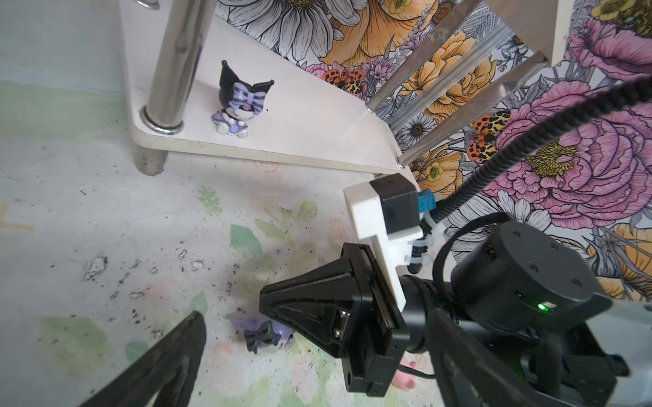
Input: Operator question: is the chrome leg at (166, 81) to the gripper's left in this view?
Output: yes
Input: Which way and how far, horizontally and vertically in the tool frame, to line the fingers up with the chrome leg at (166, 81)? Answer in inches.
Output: left by 4.0in, up by 3.3in
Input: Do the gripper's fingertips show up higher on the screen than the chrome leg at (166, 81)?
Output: no
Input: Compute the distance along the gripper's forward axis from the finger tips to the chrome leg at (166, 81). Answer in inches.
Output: 4.5in
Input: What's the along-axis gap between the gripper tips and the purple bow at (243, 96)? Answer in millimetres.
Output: 149mm
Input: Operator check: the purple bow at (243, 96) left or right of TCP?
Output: left
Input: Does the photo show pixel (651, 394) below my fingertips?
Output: yes
